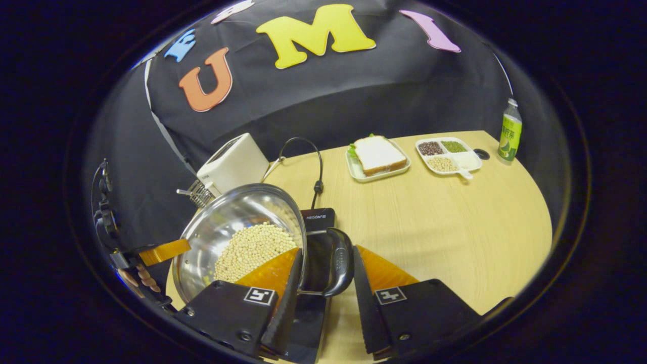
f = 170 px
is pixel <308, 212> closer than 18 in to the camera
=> yes
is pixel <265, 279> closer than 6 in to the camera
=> yes
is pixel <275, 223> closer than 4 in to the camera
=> no
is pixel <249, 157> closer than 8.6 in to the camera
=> no
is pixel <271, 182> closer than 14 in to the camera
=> no
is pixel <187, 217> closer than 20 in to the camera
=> no
